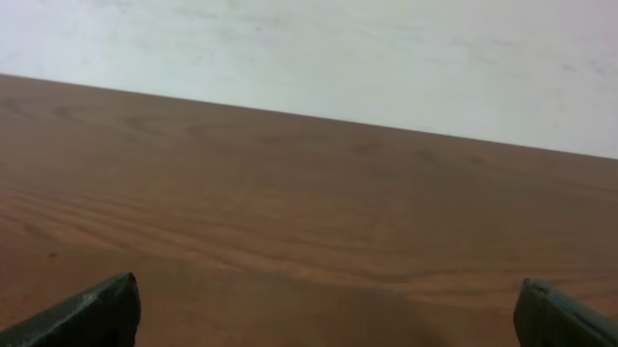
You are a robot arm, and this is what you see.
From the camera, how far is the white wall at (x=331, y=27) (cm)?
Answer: About 55 centimeters.
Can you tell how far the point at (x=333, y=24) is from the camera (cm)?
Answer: About 54 centimeters.
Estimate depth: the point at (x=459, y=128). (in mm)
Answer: About 587 millimeters.
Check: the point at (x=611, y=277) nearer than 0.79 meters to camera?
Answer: Yes.
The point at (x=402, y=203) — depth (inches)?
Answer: About 17 inches.
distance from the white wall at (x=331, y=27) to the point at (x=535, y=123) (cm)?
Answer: About 34 centimeters.
